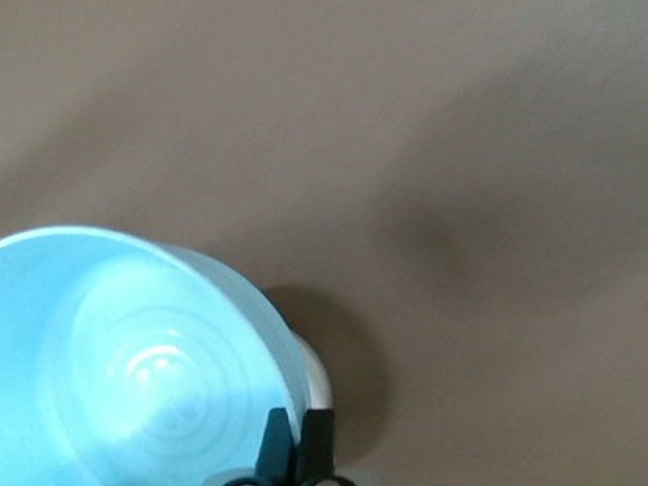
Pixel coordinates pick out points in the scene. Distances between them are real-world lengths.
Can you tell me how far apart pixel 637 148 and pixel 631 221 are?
3.7 centimetres

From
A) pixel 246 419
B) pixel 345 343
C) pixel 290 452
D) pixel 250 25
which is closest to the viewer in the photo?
pixel 290 452

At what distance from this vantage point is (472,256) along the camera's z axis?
1.067 feet

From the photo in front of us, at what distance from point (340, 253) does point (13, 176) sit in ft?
0.720

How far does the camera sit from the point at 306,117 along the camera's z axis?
33.5cm

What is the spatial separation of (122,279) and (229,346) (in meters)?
0.041

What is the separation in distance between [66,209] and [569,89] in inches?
11.97

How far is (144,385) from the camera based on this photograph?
0.207 meters

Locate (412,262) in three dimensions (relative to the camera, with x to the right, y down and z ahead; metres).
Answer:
(0.049, 0.011, 0.336)

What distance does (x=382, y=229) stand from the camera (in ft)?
1.105

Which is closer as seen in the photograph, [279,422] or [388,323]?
[279,422]

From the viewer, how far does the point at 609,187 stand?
0.980 ft

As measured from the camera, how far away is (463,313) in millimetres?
334

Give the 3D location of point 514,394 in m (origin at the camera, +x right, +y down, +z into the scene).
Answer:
(0.107, 0.085, 0.336)

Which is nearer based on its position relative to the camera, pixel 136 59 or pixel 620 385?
pixel 620 385

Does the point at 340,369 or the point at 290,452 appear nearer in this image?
the point at 290,452

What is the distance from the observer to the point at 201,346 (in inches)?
7.84

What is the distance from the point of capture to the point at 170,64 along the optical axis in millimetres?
345

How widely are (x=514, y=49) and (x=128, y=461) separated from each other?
0.253 m

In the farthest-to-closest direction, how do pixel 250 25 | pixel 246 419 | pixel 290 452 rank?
pixel 250 25 → pixel 246 419 → pixel 290 452

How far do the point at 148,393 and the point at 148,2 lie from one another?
234 mm

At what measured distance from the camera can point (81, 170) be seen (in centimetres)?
37.4

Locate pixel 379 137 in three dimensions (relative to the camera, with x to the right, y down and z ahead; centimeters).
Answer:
(3.0, -5.7, 32.6)
